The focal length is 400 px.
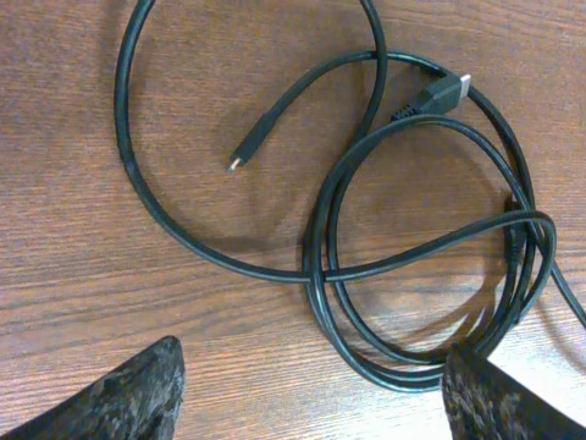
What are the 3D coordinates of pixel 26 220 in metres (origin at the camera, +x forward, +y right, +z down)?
(0.181, -0.116, 0.000)

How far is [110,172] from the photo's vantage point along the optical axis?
0.191 metres

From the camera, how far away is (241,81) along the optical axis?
8.23 inches

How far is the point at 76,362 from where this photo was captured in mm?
183

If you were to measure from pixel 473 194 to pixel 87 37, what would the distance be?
8.91 inches

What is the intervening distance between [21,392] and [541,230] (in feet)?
0.940

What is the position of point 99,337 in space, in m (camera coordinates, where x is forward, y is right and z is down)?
(0.186, -0.087, 0.054)

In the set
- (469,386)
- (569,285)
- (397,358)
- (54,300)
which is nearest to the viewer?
(469,386)

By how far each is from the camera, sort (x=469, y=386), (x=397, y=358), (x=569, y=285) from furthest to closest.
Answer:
(x=569, y=285) → (x=397, y=358) → (x=469, y=386)

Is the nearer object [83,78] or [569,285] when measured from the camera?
[83,78]

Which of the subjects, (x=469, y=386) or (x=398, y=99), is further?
(x=398, y=99)

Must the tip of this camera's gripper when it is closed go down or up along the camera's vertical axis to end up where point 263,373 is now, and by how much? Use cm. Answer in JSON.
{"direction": "down", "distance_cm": 4.4}

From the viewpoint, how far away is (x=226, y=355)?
0.199m

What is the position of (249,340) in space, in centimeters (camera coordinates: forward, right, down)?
(20.2, -2.1, 6.1)

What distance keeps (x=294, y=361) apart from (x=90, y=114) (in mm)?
156

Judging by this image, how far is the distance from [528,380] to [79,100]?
11.90 inches

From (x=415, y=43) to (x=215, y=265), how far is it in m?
0.177

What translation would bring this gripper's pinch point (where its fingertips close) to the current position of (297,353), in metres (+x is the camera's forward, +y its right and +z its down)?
(0.113, -0.004, 0.036)

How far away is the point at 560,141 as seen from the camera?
0.863 feet

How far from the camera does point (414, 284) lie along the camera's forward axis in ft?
0.747

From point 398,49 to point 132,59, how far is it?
148mm

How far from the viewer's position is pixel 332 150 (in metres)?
0.220

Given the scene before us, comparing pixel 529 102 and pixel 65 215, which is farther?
pixel 529 102

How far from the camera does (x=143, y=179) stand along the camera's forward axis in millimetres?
194

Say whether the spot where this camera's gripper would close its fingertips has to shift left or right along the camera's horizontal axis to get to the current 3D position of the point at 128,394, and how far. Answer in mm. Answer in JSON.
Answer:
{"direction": "left", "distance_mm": 34}

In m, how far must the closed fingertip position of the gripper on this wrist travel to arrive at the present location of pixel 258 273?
0.104

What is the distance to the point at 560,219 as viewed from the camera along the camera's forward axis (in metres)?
0.259
